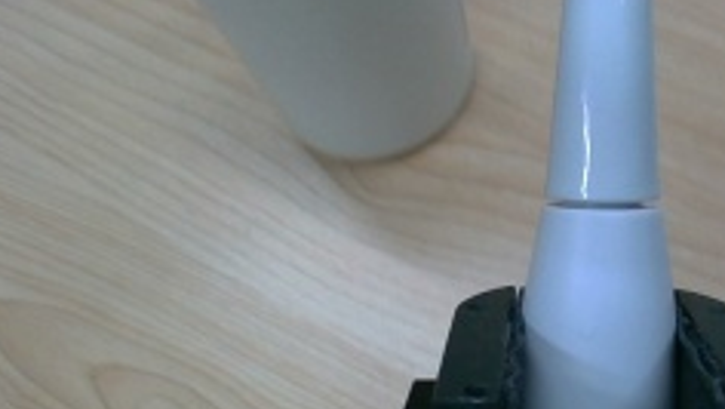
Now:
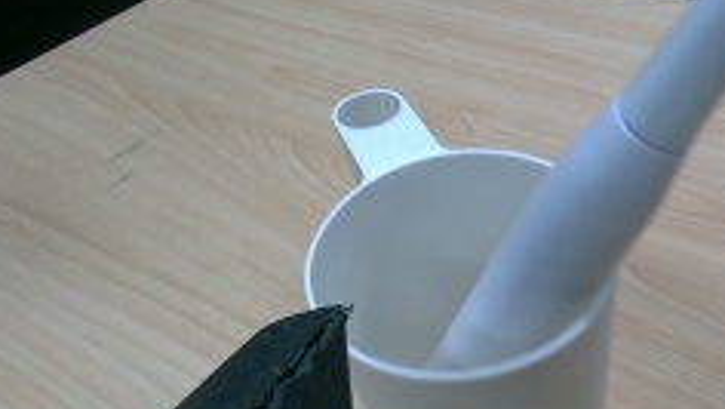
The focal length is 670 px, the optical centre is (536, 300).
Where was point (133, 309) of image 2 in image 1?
out of view
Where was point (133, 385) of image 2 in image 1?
[22, 51]
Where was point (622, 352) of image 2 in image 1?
out of view
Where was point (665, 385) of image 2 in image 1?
[546, 30]
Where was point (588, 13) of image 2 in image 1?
out of view
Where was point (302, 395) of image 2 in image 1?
on the gripper
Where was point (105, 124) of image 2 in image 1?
out of view
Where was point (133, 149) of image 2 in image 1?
out of view
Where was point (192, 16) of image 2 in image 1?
out of view
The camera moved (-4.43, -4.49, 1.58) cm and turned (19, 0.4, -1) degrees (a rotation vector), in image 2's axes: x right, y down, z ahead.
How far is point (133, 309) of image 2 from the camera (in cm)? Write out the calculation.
In image 1: out of view, so can't triangulate
Depth by eye ≈ 28.8 cm
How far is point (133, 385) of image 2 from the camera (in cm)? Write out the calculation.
In image 1: (22, 51)
Lens distortion: small
With the camera's turn undone = (22, 51) rotated by (-19, -0.4, 1) degrees = (50, 275)
Shift in y = 275 − 385 = -110 px
Pixels from centre = 275 − 300 = -25 px
Depth = (focal length × move down − pixels from centre × move ahead) / shift = (670 × (-4.49) − (-25) × 1.58) / (-110) = (-3008.3 − (-39.5)) / (-110) = -2968.8 / (-110) = 27.0 cm
